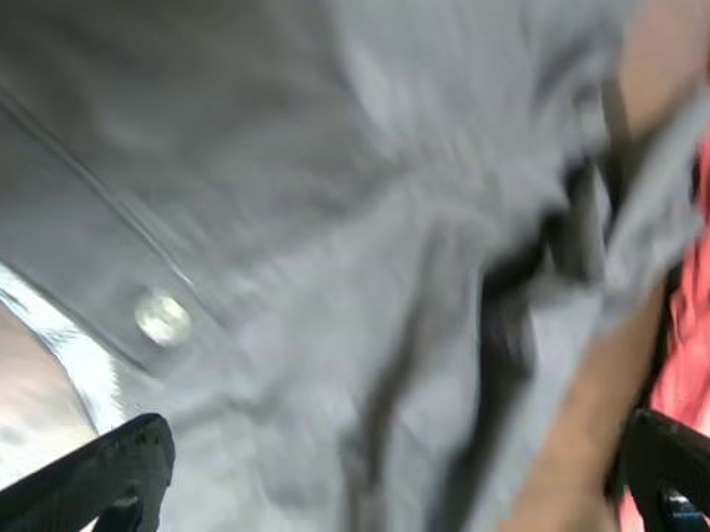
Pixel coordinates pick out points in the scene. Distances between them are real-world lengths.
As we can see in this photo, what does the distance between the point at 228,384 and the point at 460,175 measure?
0.578 ft

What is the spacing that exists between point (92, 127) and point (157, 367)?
0.093 meters

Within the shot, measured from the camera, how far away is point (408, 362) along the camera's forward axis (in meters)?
0.286

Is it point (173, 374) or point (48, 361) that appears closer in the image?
point (48, 361)

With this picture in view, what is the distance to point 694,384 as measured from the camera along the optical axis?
1.695 ft

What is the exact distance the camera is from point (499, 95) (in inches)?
11.77

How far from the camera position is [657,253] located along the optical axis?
0.483m

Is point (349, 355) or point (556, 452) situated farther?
point (556, 452)

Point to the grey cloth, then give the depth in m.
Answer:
(367, 222), 0.251 m

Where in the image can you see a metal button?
[161, 316]

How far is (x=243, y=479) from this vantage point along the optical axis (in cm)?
23.0

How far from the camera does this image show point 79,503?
0.072m

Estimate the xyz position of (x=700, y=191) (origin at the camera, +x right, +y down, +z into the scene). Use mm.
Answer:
(430, -93, 557)

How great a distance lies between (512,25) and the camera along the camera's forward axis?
11.67 inches

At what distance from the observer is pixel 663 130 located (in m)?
0.453

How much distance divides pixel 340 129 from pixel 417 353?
0.139m

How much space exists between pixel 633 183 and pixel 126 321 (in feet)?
1.429

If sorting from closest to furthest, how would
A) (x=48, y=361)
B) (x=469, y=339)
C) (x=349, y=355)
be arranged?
1. (x=48, y=361)
2. (x=349, y=355)
3. (x=469, y=339)

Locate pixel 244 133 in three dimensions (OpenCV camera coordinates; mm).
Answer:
(-45, -55, 205)
